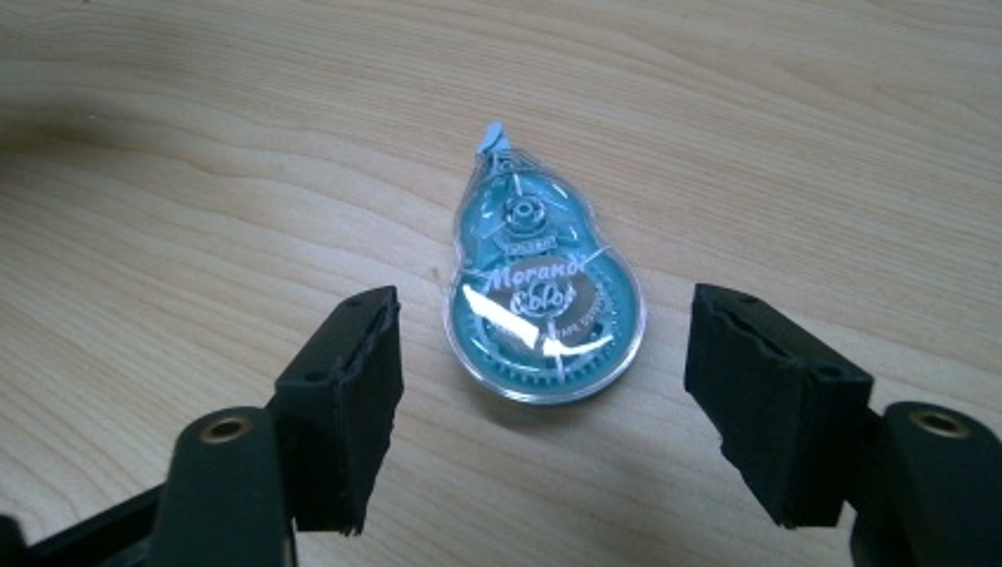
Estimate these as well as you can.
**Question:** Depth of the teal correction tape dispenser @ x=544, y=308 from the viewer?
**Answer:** 12.9 centimetres

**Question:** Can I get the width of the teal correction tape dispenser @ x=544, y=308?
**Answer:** 4.9 centimetres

